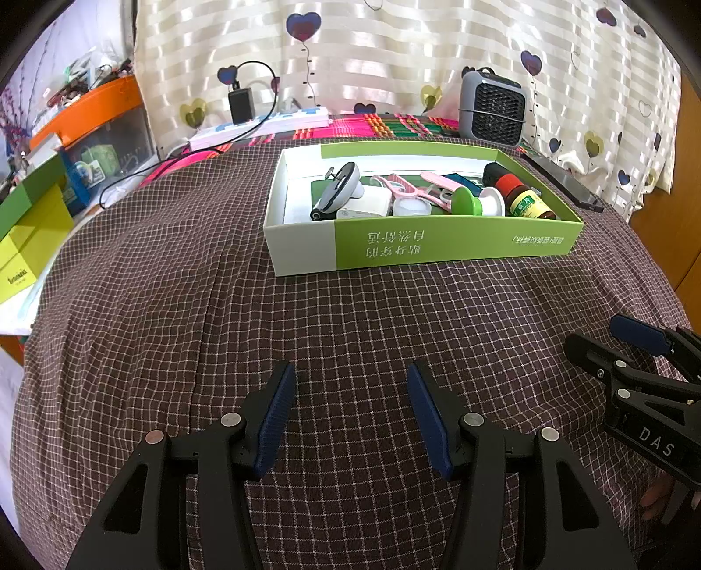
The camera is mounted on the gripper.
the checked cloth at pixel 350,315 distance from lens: 14.3 centimeters
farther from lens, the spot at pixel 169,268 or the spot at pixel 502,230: The spot at pixel 169,268
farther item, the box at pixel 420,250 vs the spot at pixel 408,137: The spot at pixel 408,137
